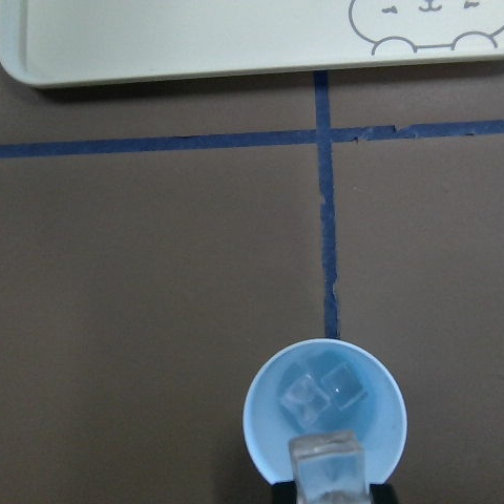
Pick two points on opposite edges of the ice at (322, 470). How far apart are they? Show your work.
True size ≈ 2.4 cm
Opposite edges: (294, 475), (363, 465)
Size in the image = √((363 - 294)² + (475 - 465)²) = 70 px
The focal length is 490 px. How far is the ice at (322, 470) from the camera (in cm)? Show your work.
Depth = focal length · true size / size in the image = 490 · 2.4 / 70 = 16.8 cm
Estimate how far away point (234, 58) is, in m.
0.340
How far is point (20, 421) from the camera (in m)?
0.320
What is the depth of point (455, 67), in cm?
33.3
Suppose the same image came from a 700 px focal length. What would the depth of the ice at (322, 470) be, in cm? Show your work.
Depth = focal length · true size / size in the image = 700 · 2.4 / 70 = 24.0 cm
